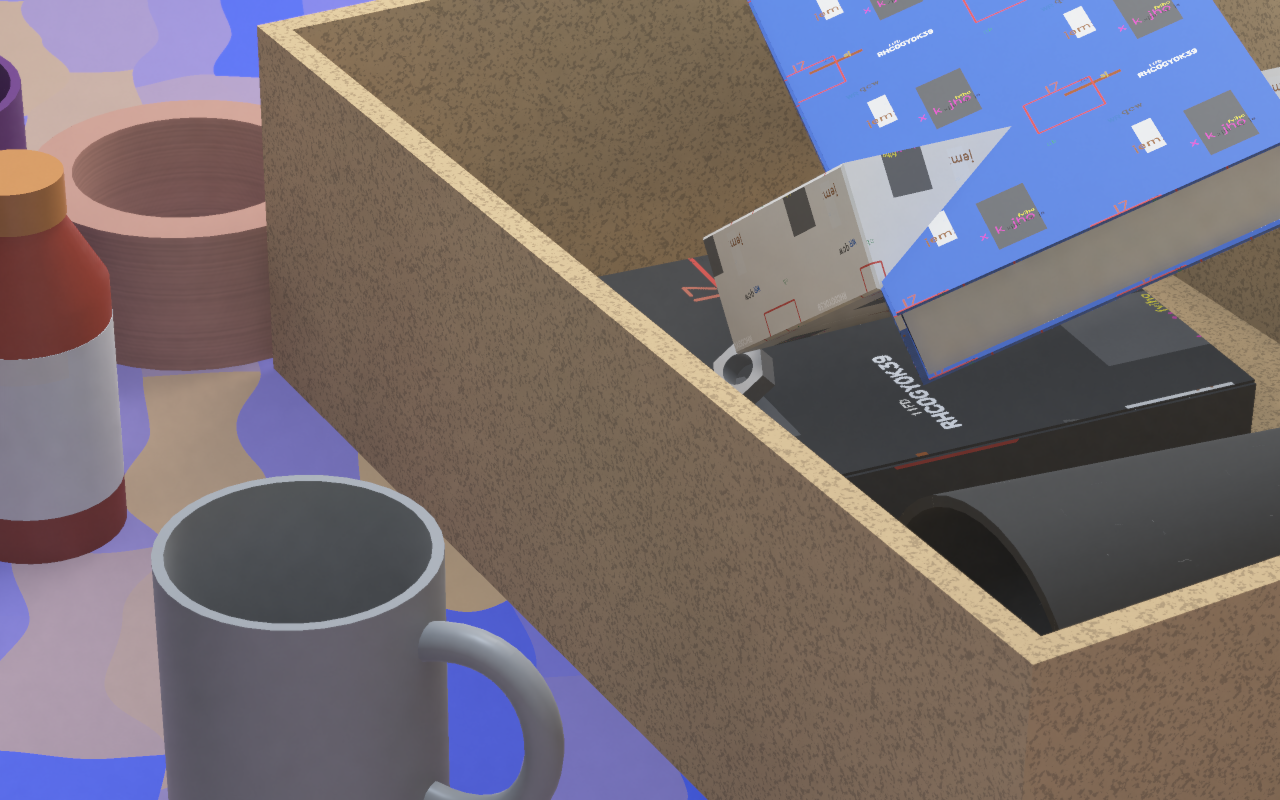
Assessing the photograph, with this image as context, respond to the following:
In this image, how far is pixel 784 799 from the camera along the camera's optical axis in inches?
33.73

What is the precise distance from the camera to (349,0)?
1.36 m

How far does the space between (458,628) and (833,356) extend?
0.26 meters

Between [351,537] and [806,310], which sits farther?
[806,310]

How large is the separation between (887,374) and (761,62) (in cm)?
14.3

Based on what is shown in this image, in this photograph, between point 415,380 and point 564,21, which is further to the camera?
point 564,21

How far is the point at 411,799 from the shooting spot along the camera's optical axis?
84.9 cm

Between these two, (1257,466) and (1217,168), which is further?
(1217,168)

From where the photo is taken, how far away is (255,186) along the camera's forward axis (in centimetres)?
115.6

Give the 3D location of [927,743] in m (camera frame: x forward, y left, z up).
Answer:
(0.787, -0.067, -0.080)

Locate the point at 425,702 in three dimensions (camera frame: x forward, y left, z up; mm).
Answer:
(841, 53, -75)

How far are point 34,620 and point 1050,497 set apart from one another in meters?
0.31

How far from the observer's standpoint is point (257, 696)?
0.82m

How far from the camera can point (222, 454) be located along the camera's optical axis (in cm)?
104.8

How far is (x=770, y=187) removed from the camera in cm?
116.0

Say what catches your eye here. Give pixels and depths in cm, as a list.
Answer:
- nut (757,377): 101.7 cm

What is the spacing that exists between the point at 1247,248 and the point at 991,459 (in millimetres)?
155

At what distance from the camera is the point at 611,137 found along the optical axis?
1.11 metres
